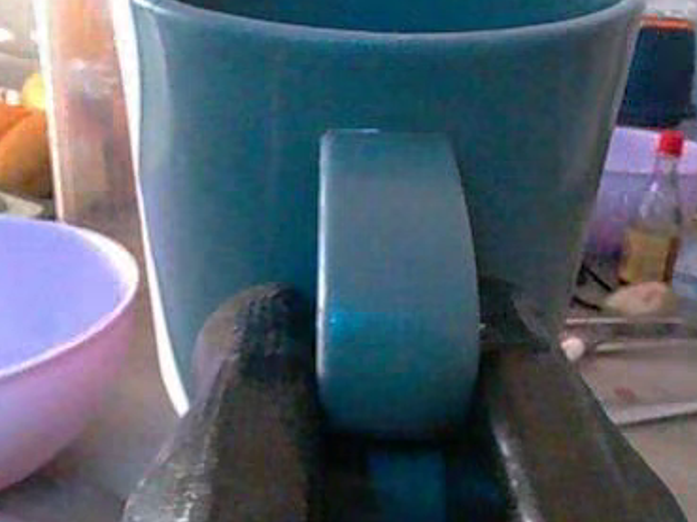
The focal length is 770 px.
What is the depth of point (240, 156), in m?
0.095
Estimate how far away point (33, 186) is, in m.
0.584
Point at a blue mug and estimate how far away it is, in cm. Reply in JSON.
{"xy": [376, 106], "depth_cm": 8.8}
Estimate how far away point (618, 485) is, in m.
0.060
